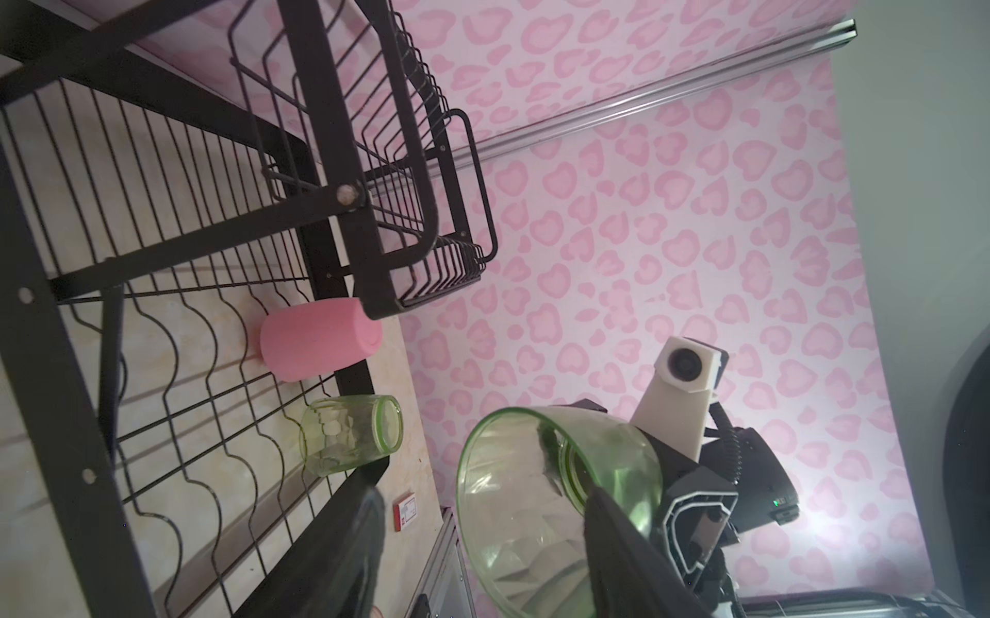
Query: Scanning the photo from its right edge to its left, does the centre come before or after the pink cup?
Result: before
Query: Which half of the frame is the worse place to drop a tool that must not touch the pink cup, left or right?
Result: left
